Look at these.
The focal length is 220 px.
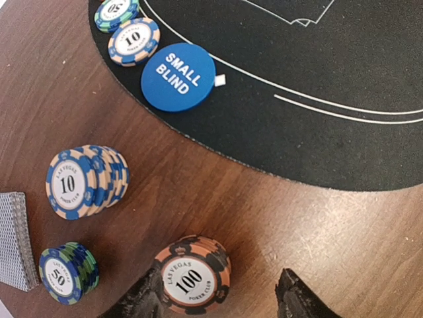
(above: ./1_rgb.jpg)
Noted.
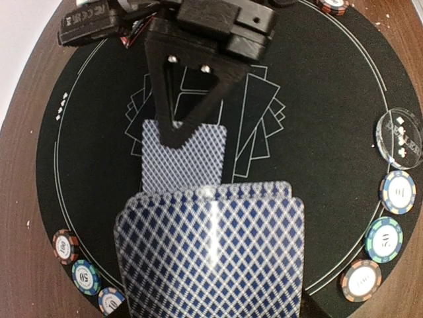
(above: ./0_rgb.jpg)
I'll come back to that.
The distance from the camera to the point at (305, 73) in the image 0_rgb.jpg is 195 millimetres.
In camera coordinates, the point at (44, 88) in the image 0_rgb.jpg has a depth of 271 millimetres.
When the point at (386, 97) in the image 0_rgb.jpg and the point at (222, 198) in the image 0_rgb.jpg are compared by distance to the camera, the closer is the point at (222, 198) in the image 0_rgb.jpg.
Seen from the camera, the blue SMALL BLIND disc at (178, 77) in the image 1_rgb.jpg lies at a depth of 130 millimetres.
